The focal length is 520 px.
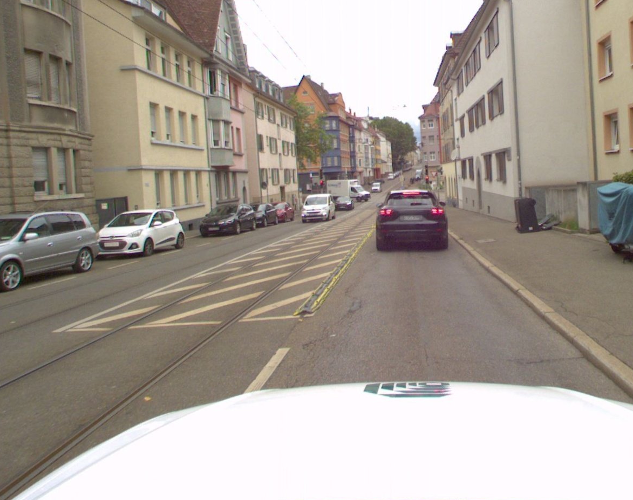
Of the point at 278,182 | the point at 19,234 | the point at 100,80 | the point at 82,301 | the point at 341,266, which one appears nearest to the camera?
the point at 82,301

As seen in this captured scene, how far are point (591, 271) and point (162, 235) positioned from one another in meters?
14.3

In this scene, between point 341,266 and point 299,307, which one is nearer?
point 299,307

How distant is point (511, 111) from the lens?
19054 mm

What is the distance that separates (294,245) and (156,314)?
1032cm

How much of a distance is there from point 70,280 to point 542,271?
10580 millimetres

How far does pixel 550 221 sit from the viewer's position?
1627 centimetres

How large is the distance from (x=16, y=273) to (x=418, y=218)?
891 centimetres

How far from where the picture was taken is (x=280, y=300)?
27.6 ft

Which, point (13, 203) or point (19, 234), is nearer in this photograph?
point (19, 234)

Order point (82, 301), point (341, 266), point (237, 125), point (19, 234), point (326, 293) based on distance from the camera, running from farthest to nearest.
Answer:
point (237, 125) > point (19, 234) > point (341, 266) > point (82, 301) > point (326, 293)

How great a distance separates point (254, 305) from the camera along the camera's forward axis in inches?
324

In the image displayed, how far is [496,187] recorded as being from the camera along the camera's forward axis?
906 inches

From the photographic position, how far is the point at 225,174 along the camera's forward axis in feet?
123

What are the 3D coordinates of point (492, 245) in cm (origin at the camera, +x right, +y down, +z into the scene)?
(475, -10, 1346)

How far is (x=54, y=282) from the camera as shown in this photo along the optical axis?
12884 millimetres

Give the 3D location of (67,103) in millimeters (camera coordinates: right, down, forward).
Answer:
(-9027, -5448, 20627)

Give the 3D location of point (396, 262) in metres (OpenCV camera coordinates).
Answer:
(1.86, 0.28, 11.61)

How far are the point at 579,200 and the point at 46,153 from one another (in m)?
17.5

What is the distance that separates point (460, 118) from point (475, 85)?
7.09 m

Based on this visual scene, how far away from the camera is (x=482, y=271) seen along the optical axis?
10.1 metres

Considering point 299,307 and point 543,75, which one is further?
point 543,75

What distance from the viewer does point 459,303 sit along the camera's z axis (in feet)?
23.7
